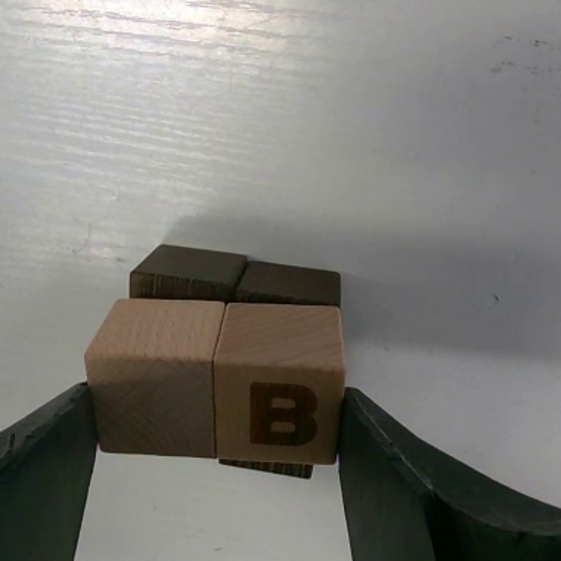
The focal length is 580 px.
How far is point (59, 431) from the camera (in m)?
0.117
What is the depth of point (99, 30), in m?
0.165
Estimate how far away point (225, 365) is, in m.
0.134
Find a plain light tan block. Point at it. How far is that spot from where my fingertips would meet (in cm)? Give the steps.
Where the fingertips would meet: pixel (216, 401), depth ≈ 14.9 cm
Plain light tan block: pixel (155, 377), depth ≈ 13.8 cm
Ahead = object depth − fingertip depth = 13.8 − 14.9 = -1.1 cm
Right of the fingertips ≈ -1.4 cm
Down from the fingertips ≈ -0.7 cm
Distance = √(ahead² + right² + down²) = √((-1.1)² + (-1.4)² + (-0.7)²) = 1.9 cm
